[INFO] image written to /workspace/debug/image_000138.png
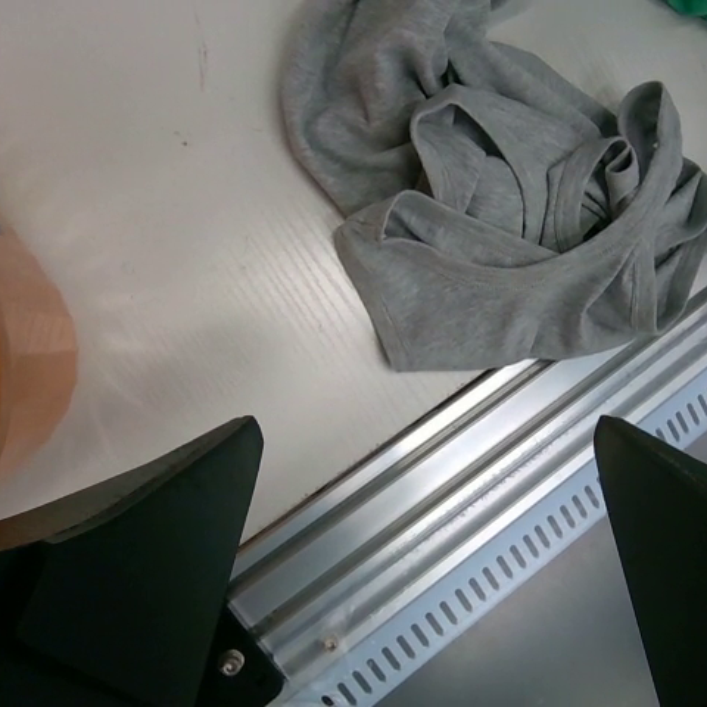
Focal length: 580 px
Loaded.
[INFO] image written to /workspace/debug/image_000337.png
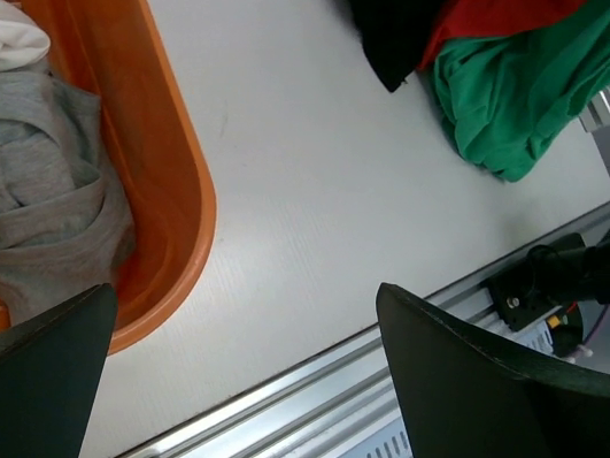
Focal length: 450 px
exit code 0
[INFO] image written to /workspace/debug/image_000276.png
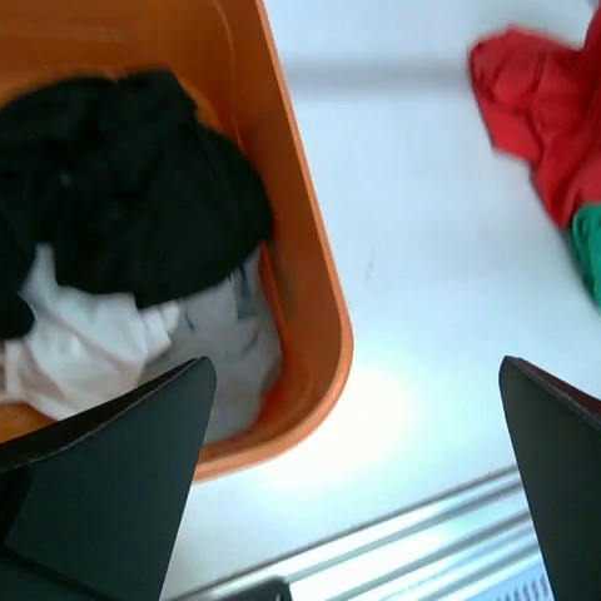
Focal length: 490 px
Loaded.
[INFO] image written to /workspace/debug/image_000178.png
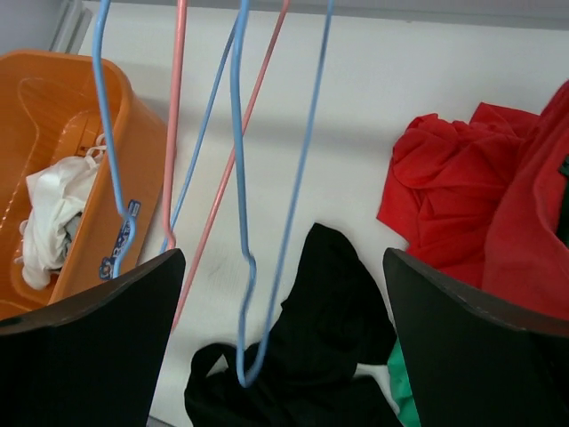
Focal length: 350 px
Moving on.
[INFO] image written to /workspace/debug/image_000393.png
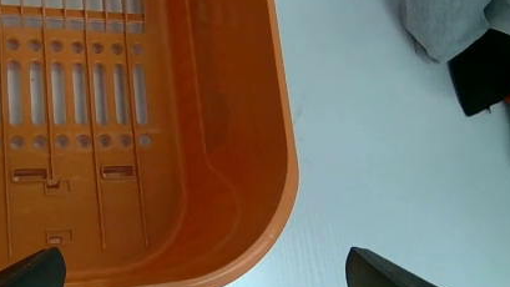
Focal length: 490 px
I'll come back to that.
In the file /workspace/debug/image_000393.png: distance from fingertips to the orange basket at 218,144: 19.3 cm.
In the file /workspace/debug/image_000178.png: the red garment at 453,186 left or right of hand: Right.
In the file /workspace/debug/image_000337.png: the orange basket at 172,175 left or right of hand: Left.
